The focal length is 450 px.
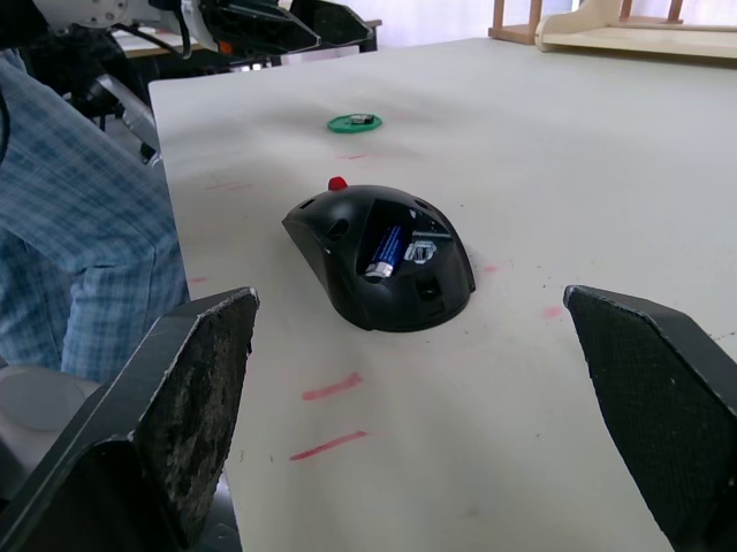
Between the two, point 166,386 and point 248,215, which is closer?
point 166,386

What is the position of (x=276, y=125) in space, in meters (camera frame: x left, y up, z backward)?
(0.091, 0.139, -0.443)

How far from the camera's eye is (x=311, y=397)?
5.89 inches

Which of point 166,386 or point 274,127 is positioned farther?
point 274,127

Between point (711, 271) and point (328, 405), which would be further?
point (711, 271)

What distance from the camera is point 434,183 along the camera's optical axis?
0.957 feet

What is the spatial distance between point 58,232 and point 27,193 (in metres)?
0.069

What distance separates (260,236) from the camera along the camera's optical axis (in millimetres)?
249

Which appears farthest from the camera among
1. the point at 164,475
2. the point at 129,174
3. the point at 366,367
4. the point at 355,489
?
the point at 129,174

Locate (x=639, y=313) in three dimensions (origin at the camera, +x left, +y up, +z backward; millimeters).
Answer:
(-46, -8, -76)

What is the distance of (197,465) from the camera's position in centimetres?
6.8

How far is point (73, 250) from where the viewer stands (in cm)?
68.3

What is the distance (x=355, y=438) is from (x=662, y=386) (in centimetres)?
8.8

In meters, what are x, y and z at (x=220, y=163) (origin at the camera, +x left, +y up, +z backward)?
(0.118, 0.082, -0.356)

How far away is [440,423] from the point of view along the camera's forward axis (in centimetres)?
13.7

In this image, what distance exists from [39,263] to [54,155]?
0.315 metres

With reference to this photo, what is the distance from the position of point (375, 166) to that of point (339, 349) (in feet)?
0.612

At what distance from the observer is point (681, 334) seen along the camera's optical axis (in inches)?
2.77

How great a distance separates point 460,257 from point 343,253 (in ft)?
0.161

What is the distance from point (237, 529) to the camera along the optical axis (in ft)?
0.377

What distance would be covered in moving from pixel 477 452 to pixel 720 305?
118 mm

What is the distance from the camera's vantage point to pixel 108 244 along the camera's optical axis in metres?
0.690

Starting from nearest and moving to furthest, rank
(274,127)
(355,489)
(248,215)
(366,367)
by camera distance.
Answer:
(355,489), (366,367), (248,215), (274,127)
